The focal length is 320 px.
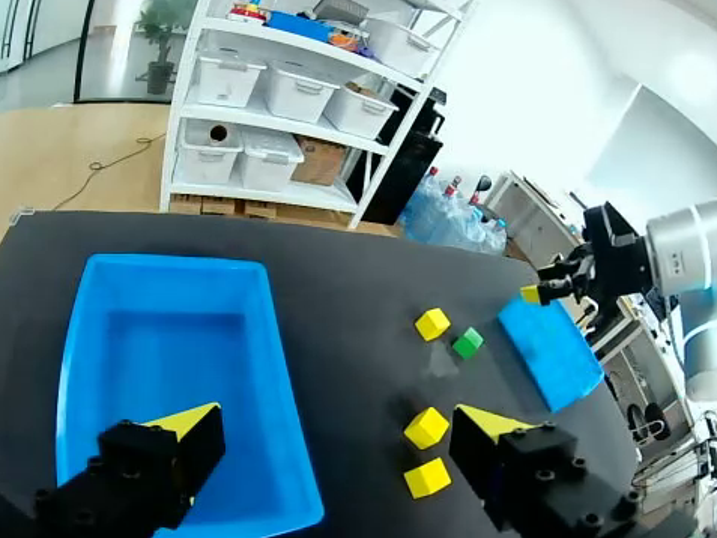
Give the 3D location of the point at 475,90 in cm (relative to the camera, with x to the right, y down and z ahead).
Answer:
(88.3, -133.1, 197.3)

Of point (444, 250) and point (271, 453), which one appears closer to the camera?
point (271, 453)

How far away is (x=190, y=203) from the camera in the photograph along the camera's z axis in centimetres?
142.9

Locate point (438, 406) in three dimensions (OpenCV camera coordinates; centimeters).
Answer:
(9.9, 16.4, 34.9)

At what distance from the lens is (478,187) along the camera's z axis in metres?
2.204

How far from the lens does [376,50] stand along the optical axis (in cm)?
128.3

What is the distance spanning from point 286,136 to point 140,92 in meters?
1.743

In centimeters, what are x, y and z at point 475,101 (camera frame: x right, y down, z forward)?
(89.6, -127.3, 203.9)

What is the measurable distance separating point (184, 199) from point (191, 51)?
769 mm

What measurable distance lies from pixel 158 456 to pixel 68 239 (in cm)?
37.8

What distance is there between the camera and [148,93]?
2.001 metres

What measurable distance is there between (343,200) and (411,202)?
0.509 meters

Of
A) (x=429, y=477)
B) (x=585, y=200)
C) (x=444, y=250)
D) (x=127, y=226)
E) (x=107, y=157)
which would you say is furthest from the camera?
(x=585, y=200)

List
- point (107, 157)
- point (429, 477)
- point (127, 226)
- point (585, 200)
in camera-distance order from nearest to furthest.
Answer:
1. point (429, 477)
2. point (127, 226)
3. point (107, 157)
4. point (585, 200)

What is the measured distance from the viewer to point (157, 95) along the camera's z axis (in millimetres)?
2051

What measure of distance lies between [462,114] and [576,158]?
175.0 cm

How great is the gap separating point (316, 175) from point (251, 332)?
159.7 centimetres

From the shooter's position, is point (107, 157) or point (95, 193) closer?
point (95, 193)

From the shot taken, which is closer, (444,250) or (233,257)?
(233,257)

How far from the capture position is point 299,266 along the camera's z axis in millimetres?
416

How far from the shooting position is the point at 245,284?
28.7 cm

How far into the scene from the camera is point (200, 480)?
0.072 meters

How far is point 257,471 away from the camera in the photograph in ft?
0.693
